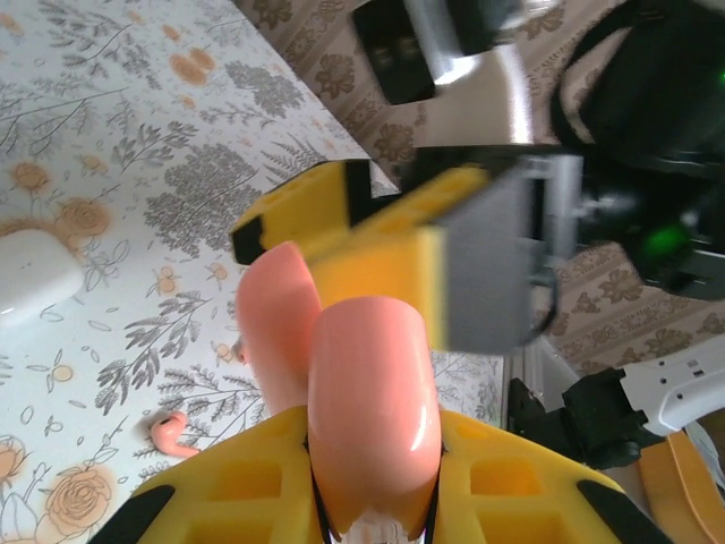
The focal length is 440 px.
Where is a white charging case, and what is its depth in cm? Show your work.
Location: (34, 272)
Edges: (41, 231), (41, 312)
Span in the image = 312 - 231 = 81 px
Actual span: about 4.6 cm
Depth = focal length * actual span / span in the image = 440 * 4.6 / 81 = 25.0 cm
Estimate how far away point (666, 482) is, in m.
0.71
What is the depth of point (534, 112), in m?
0.63
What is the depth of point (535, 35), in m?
0.59
